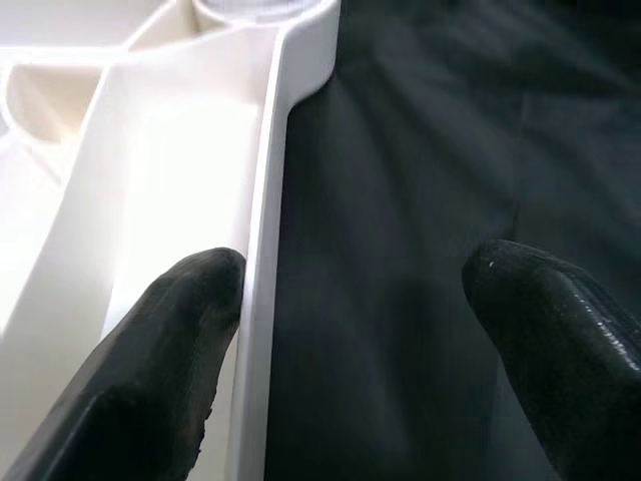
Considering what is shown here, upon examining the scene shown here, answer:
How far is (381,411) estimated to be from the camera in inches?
4.26

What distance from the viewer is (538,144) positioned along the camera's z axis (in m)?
0.152

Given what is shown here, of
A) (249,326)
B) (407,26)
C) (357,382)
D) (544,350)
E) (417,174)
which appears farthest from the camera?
(407,26)

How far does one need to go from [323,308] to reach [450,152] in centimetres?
7.8

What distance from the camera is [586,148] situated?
0.488 ft

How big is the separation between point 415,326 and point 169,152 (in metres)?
0.120

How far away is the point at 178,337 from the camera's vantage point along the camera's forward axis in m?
0.066

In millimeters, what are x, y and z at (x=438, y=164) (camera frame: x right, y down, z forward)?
(42, -28, 151)

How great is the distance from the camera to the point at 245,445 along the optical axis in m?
0.086

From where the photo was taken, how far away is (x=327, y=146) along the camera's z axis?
15.8 cm

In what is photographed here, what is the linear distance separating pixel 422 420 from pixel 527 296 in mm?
51

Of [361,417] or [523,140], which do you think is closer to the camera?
[361,417]

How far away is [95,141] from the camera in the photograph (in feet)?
0.460

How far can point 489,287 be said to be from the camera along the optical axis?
0.087 meters

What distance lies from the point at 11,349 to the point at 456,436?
0.360ft

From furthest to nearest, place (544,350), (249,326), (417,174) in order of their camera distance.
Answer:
1. (417,174)
2. (249,326)
3. (544,350)

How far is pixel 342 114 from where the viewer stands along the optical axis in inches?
6.57

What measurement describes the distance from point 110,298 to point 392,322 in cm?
9.6

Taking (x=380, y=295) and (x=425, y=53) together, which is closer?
(x=380, y=295)

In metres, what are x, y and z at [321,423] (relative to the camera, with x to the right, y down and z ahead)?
(-0.001, 0.049, 0.107)

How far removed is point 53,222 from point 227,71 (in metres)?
0.088

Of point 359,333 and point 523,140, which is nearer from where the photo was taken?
point 359,333

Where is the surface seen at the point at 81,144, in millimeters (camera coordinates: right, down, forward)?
(-83, -32, 136)
